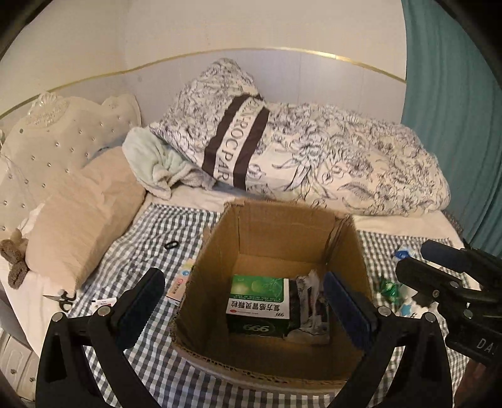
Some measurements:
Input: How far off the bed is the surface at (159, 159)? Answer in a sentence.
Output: Its height is 10.4 centimeters.
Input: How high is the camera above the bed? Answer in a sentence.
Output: It's 34.1 centimeters up.
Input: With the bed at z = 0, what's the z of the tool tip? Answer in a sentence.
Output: I'd estimate 23.1 centimeters.
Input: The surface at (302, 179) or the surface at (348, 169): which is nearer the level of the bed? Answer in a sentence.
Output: It's the surface at (302, 179).
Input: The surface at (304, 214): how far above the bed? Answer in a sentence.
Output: Its height is 13.0 centimeters.
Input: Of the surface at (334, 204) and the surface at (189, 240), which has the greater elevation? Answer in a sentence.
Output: It's the surface at (334, 204).
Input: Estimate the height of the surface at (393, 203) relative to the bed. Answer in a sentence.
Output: Its height is 6.2 centimeters.
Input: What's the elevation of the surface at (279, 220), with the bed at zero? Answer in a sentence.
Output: It's 10.9 centimeters up.
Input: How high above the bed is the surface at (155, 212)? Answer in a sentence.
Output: Its height is 0.0 centimeters.
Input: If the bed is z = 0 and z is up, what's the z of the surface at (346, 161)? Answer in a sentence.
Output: Its height is 14.4 centimeters.
